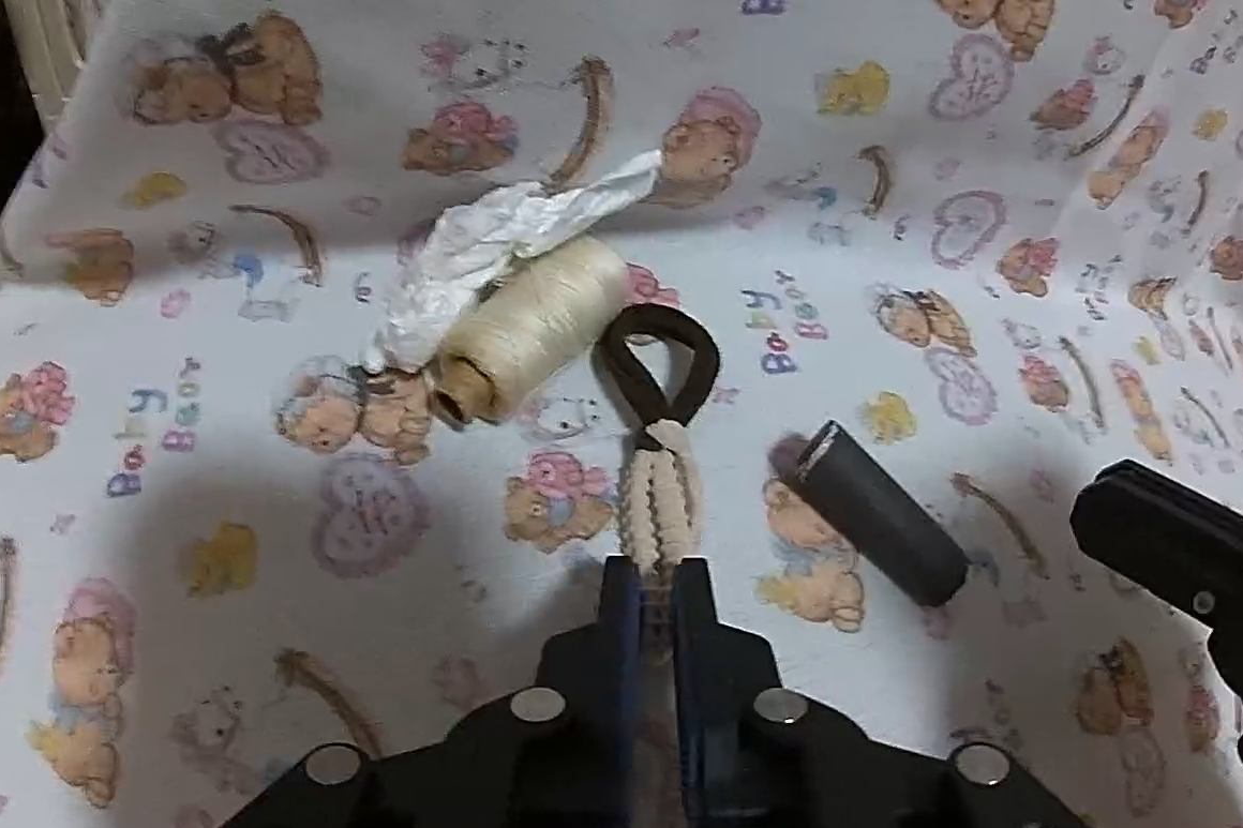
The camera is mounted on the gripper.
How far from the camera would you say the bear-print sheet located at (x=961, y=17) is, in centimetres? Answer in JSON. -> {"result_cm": 12.4}
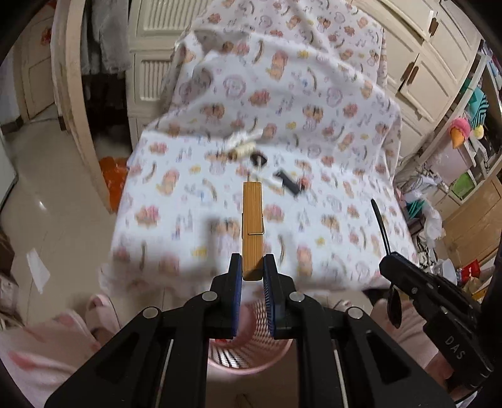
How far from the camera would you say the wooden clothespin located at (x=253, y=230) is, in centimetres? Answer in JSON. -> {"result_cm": 12.8}
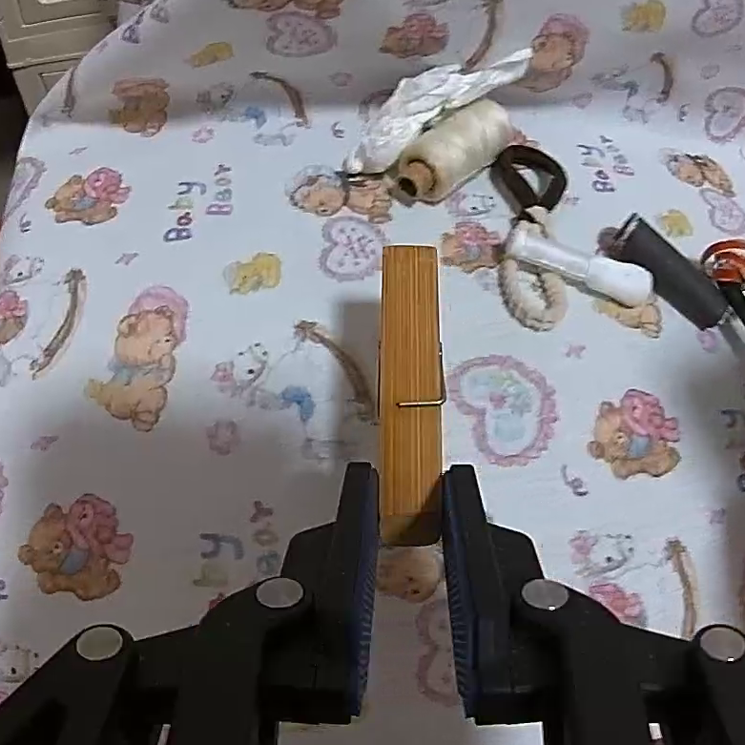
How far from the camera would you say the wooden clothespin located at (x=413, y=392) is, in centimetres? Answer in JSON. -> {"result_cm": 12.8}
